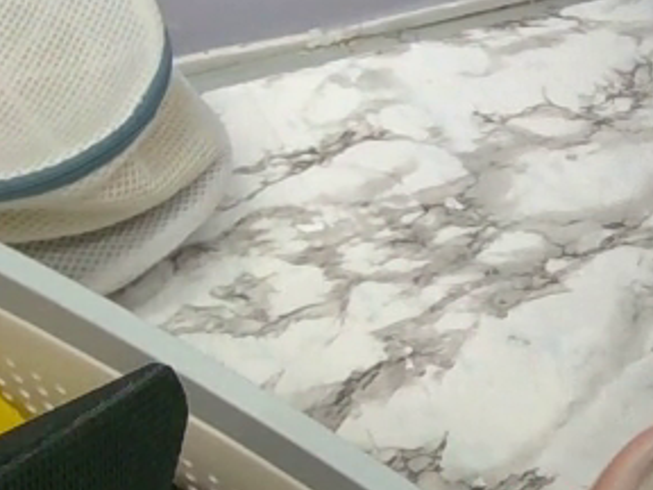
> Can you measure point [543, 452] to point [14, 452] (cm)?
About 40.7 cm.
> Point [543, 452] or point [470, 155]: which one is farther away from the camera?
Point [470, 155].
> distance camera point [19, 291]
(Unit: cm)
About 31.2 cm.
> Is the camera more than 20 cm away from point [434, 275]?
Yes.
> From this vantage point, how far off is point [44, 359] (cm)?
About 33.5 cm.
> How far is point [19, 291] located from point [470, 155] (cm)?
About 36.3 cm.
